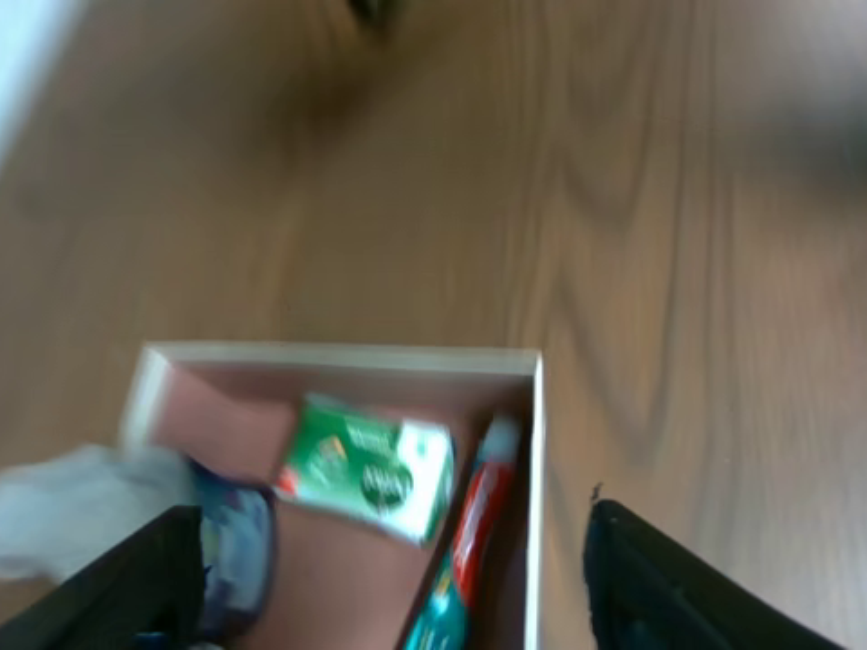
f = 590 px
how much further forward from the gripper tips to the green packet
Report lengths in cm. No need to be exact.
17
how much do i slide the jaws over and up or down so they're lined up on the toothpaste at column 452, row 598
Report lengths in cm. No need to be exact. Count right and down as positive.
(3, 17)
